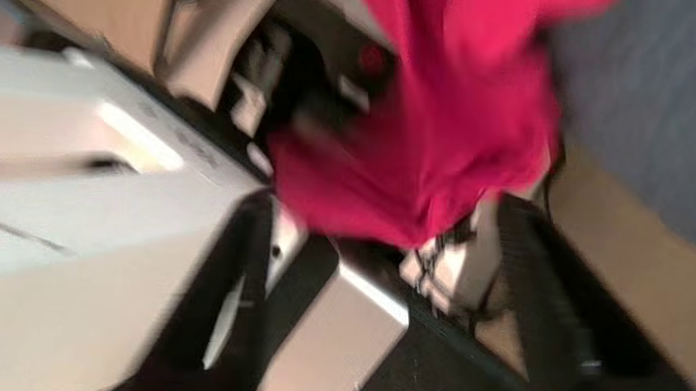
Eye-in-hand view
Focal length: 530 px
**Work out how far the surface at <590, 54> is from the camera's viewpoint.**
~20 cm

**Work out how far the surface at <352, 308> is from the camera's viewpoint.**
~28 cm

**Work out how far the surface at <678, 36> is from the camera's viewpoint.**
~18 cm

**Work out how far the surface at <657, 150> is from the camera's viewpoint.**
~20 cm

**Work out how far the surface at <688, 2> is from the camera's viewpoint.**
~17 cm

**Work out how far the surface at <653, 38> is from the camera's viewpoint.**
~18 cm

